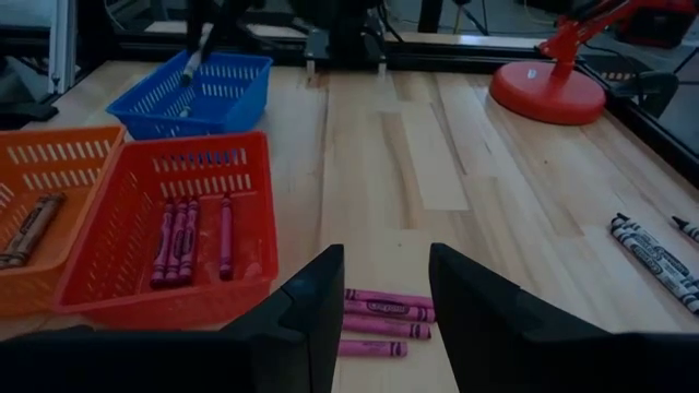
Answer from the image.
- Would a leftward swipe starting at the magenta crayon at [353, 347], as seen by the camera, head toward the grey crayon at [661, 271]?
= no
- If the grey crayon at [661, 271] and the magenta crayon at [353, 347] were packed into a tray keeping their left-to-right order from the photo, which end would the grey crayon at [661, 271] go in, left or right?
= right
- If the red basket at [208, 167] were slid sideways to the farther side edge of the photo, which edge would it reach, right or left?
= right
